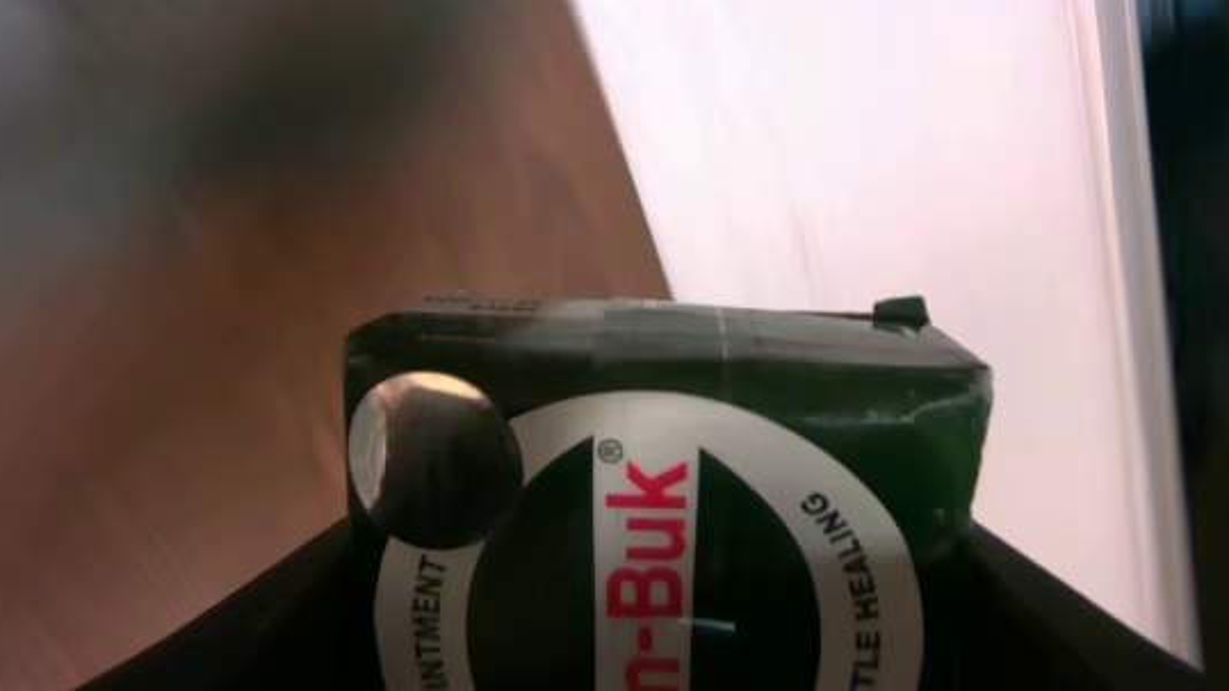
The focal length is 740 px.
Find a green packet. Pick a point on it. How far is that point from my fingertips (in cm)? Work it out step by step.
Where the fingertips would meet: at (639, 544), depth ≈ 9.5 cm
Green packet: at (664, 477), depth ≈ 7.0 cm
Ahead = object depth − fingertip depth = 7.0 − 9.5 = -2.5 cm
Right of the fingertips ≈ 0.3 cm
Down from the fingertips ≈ -1.5 cm
Total distance = √(ahead² + right² + down²) = √((-2.5)² + 0.3² + (-1.5)²) = 2.9 cm
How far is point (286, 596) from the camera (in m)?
0.072
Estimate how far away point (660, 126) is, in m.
0.614
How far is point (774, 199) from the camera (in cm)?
58.6
